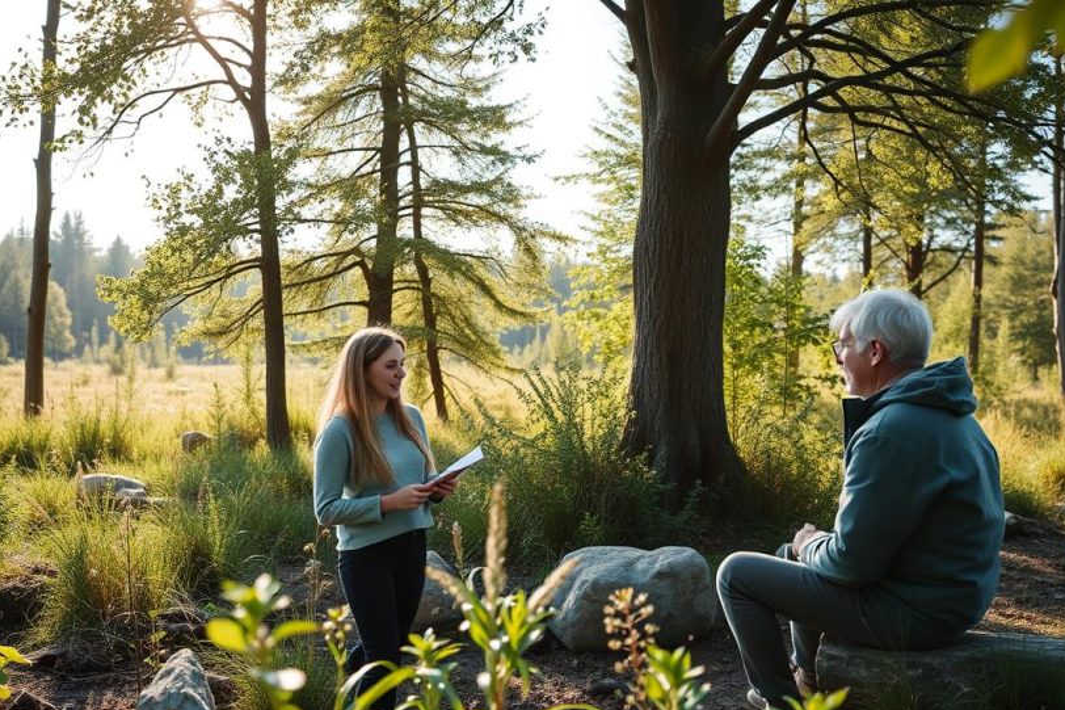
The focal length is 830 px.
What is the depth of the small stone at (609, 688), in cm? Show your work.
Edges: (586, 690), (626, 684)
Real size ≈ 18.9 cm
Apparent size = √((626 − 586)² + (690 − 684)²) = 40 px
Depth = focal length × real size ÷ apparent size = 830 × 18.9 ÷ 40 = 392.2 cm
